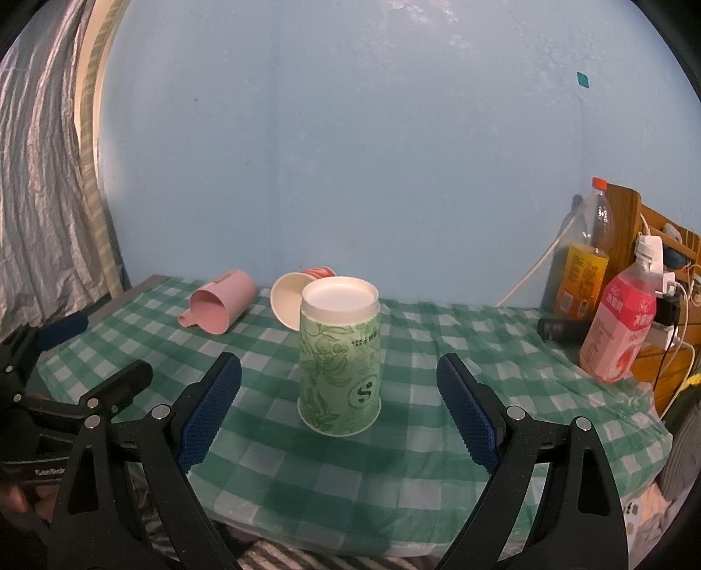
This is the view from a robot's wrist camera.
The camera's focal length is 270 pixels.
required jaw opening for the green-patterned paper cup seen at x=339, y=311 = 0.062m
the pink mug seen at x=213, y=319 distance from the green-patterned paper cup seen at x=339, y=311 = 0.283m
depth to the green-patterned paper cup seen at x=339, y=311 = 0.182m
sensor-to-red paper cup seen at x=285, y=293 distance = 0.395m
